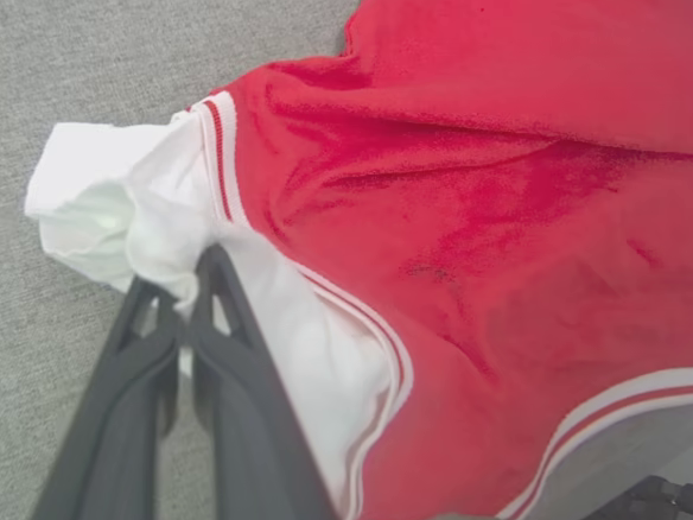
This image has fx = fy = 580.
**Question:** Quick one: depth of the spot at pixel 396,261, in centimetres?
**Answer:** Around 22.2 centimetres

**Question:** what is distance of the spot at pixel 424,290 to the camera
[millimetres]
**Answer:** Around 222 millimetres

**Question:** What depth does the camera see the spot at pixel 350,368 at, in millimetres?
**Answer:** Around 151 millimetres

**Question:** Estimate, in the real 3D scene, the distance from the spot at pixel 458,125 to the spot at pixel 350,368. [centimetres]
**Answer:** Around 12.2 centimetres

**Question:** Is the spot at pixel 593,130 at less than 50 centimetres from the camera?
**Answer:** Yes

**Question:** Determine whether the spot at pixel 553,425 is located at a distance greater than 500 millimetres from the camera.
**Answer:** No

